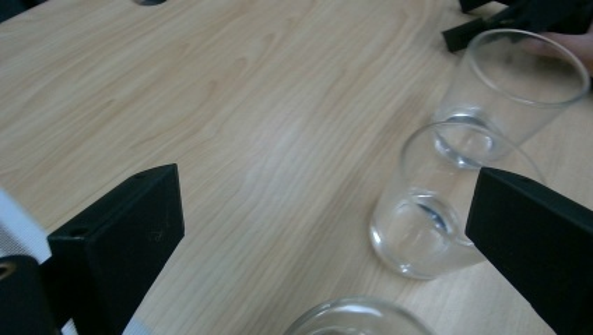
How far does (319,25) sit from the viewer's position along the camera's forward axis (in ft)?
1.14

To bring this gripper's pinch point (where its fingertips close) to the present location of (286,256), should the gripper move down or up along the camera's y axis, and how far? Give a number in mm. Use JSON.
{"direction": "down", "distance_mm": 54}

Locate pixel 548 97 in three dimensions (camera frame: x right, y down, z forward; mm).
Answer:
(248, -70, 296)

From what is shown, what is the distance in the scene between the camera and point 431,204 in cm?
23.2

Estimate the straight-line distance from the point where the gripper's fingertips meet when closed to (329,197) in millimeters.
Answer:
124

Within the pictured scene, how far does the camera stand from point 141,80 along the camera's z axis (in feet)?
0.97

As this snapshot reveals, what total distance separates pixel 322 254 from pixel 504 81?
261 mm

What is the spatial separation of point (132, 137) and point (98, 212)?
0.736 feet

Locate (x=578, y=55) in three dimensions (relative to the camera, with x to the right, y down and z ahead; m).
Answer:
(0.257, -0.103, 0.276)

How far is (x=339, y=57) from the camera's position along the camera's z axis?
12.56 inches

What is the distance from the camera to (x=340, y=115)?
0.912 feet

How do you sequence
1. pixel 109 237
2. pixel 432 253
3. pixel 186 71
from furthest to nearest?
pixel 186 71 > pixel 432 253 > pixel 109 237

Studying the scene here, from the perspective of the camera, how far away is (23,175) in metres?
0.24

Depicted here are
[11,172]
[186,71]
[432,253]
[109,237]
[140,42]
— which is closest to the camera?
[109,237]

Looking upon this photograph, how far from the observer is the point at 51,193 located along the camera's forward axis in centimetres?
23.2

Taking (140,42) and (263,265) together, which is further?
(140,42)

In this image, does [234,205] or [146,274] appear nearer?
[146,274]

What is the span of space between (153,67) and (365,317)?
0.29m

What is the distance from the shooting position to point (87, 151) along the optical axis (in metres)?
0.25

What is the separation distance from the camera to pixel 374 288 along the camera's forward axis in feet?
0.66

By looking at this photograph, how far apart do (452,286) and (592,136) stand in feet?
0.68

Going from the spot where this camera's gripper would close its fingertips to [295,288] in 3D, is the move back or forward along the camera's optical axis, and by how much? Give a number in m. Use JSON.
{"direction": "forward", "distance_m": 0.087}

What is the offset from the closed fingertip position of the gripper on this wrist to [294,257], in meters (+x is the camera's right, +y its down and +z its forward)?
(-0.011, 0.055, 0.097)

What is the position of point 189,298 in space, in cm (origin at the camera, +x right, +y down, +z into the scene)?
(-6.9, 8.4, 19.6)

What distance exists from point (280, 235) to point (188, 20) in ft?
0.91

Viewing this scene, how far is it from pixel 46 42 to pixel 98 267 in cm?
38.2

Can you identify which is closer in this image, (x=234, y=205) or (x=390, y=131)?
(x=234, y=205)
